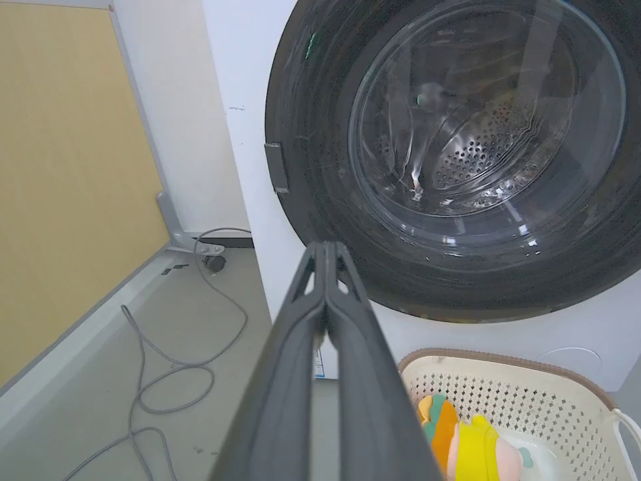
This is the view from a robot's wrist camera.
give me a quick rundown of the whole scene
A white front-loading washing machine with a dark round door fills much of the view, with a cream perforated basket holding colourful items in front of it. A grey cable lies loosely on the floor to the left, beside a yellowish panel. The gripper's dark fingers reach in from the bottom centre.
What's the camera depth reading for the yellow panel at pixel (9, 200)?
around 66.4 centimeters
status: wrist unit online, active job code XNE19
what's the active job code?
The active job code is XNE19.
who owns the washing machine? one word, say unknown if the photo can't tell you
Unknown
If I'm looking through this camera, how far away is the washing machine at pixel (242, 133)?
around 41.6 centimeters
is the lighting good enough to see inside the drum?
Yes, it's bright enough to make out the metal drum and its holes through the glass, despite some reflections.
Quick one: depth of the cream perforated basket at pixel (510, 381)?
around 50.3 centimeters
